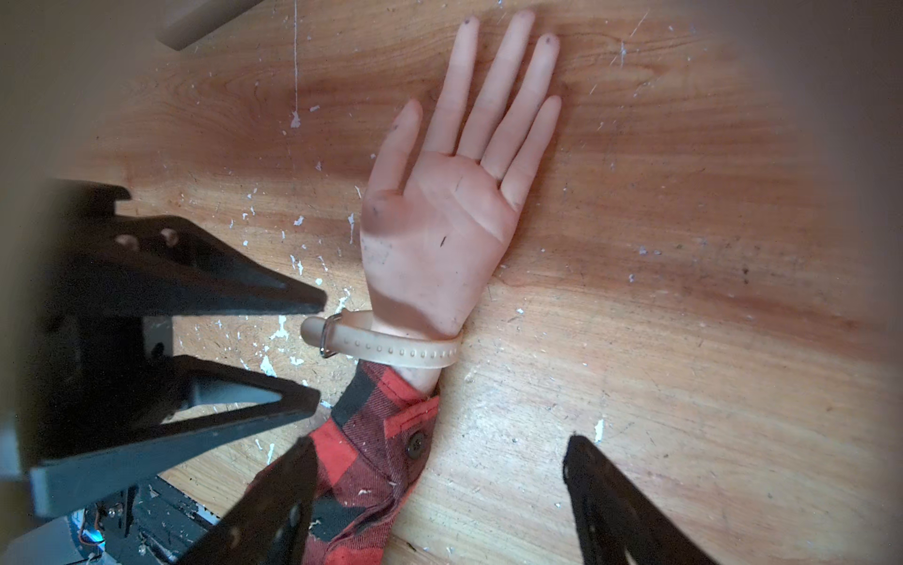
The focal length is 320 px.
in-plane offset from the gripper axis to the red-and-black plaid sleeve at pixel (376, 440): 36 mm to the left / 63 mm down
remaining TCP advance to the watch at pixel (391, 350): 68 mm
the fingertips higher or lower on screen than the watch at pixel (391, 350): lower
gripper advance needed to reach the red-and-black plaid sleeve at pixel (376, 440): 53 mm
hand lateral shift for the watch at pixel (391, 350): 28 mm to the left
